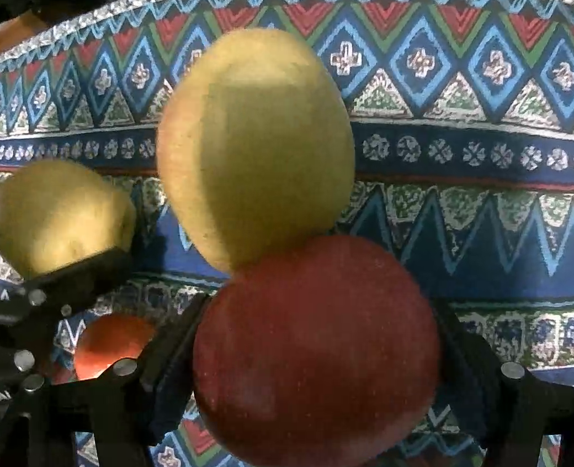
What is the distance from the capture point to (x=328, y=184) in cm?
10.0

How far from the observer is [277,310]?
82 millimetres

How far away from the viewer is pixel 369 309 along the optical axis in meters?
0.081

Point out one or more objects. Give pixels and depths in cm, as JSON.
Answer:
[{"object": "held mango", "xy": [57, 215], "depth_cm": 11.9}, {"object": "red apple", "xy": [316, 348], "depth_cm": 7.6}]

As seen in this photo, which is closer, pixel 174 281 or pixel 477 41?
pixel 477 41

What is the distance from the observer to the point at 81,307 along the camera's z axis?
0.362 ft

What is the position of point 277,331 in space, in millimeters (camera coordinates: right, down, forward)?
(-2, 23, 79)

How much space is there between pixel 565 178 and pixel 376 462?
0.151m

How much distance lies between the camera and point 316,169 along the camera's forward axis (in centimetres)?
9.6

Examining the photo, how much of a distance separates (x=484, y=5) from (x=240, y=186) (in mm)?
139

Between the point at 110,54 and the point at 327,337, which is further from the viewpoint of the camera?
the point at 110,54

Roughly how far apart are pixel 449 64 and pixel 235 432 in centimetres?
15.8

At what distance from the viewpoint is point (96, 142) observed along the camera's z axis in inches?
6.85

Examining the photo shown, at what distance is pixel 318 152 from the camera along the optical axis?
0.310ft

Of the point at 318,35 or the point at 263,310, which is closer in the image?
the point at 263,310

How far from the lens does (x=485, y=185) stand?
12.2 centimetres

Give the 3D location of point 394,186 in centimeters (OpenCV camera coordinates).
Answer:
(4.4, -1.9, 13.3)

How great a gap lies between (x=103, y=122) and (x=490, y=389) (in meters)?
0.216
